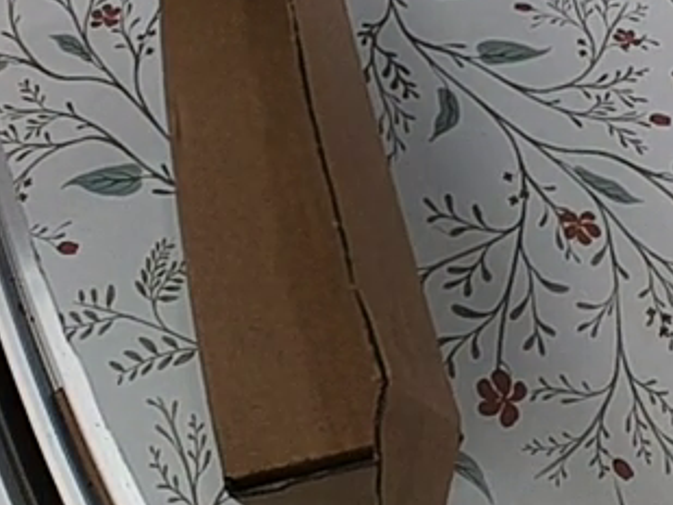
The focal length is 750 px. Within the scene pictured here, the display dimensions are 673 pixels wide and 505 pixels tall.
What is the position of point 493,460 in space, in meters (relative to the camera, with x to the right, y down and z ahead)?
(0.050, 0.069, 0.234)

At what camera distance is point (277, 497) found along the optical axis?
157 millimetres

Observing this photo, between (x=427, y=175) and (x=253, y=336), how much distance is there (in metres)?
0.14

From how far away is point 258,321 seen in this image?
0.529ft

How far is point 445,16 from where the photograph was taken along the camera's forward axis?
12.53 inches

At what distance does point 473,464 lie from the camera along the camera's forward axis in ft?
0.76

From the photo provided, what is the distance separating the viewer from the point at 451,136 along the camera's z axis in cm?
28.9

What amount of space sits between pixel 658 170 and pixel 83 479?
0.819 feet

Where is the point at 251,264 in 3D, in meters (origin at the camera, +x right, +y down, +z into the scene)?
(-0.019, 0.003, 0.167)

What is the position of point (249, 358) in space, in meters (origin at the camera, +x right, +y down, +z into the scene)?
(-0.019, 0.022, 0.157)

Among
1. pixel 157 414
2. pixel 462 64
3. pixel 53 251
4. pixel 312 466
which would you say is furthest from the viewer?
pixel 462 64

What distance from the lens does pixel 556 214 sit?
272mm

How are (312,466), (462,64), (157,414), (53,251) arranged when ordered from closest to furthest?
(312,466), (157,414), (53,251), (462,64)

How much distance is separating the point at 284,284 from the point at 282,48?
6.7 centimetres

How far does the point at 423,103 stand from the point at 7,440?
0.686ft

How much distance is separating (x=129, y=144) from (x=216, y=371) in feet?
0.54

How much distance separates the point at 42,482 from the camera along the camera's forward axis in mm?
248

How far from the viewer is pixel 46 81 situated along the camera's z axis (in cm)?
31.3

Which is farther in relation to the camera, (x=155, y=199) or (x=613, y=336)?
(x=155, y=199)

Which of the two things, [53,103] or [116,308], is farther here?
[53,103]

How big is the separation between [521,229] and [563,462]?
3.46 inches

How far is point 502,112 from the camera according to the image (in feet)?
0.96

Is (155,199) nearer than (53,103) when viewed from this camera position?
Yes
